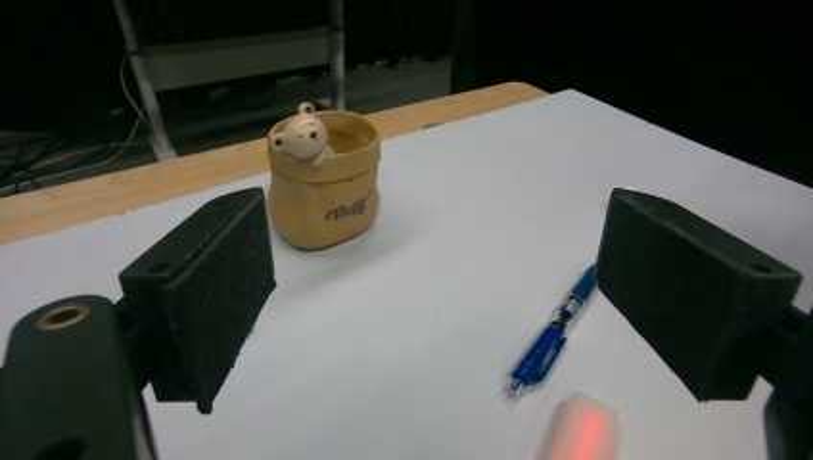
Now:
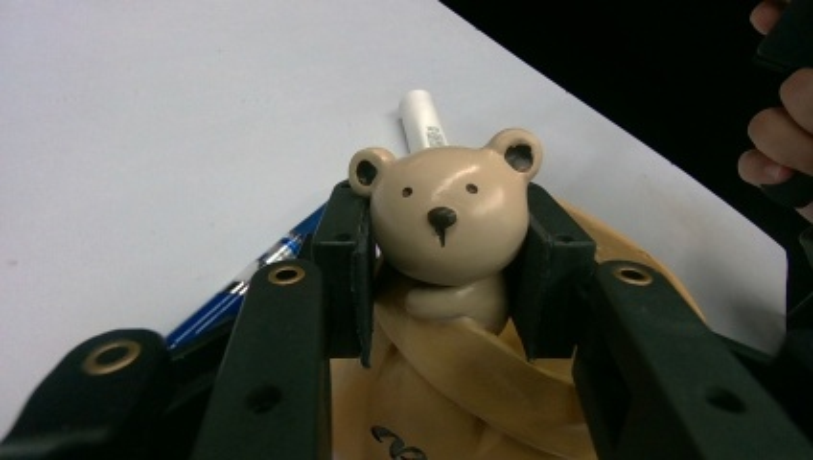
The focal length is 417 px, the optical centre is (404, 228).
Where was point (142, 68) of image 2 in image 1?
[445, 195]
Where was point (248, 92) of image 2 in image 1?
[507, 202]
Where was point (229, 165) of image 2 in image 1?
[515, 252]
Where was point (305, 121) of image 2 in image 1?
[548, 218]
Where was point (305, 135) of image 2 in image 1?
[552, 227]
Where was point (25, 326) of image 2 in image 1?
[458, 344]
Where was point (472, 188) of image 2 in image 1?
moved
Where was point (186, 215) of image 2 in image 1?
[505, 284]
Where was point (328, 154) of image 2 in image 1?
[572, 239]
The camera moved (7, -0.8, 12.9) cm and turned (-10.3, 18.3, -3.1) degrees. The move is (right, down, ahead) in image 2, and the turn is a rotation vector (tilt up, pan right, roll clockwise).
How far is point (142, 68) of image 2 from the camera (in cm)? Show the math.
Match in image 1: (445, 195)
Lens distortion: small
Corrected for the turn = (445, 195) rotated by (10.3, -18.3, 3.1) degrees = (313, 114)
Parallax in x = 313 - 142 = 171 px
Pixels from centre = 313 - 404 = -91 px
Depth = (focal length * move right - pixels from centre * move ahead) / parallax = (417 * 7 - (-91) * 12.9) / 171 = (2919 - (-1173.9)) / 171 = 4092.9 / 171 = 23.9 cm
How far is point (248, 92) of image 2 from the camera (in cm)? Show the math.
Match in image 1: (507, 202)
Lens distortion: small
Corrected for the turn = (507, 202) rotated by (10.3, -18.3, 3.1) degrees = (376, 128)
Parallax in x = 376 - 248 = 128 px
Pixels from centre = 376 - 404 = -28 px
Depth = (focal length * move right - pixels from centre * move ahead) / parallax = (417 * 7 - (-28) * 12.9) / 128 = (2919 - (-361.2)) / 128 = 3280.2 / 128 = 25.6 cm
